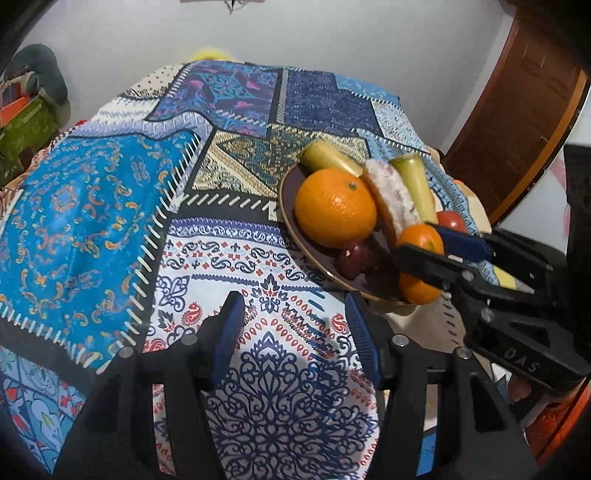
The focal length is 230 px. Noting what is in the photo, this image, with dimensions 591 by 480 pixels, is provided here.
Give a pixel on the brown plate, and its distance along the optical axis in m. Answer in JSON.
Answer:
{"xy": [292, 225], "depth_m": 0.176}

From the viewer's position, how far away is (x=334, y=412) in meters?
0.117

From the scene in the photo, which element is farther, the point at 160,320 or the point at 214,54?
the point at 214,54

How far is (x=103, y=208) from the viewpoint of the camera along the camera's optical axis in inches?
5.80

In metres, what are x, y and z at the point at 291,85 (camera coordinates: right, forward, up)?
(-0.010, 0.415, 0.333)

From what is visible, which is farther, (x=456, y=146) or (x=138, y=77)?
(x=456, y=146)

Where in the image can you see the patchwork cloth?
(92, 206)

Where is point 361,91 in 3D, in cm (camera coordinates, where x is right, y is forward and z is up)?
(15.5, 44.6, 35.0)

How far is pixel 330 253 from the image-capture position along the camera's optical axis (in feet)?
0.599

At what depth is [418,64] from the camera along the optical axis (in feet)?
3.436

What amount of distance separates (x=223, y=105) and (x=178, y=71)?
154 mm

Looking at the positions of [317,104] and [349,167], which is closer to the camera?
[349,167]

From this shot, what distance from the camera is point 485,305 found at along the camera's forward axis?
0.238ft

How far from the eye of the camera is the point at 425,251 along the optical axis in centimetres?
11.2

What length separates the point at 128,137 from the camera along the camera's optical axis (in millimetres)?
205

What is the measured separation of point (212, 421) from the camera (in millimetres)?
99

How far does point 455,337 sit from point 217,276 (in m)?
0.231

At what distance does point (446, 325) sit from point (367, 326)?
159 mm

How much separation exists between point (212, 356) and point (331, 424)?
0.104m
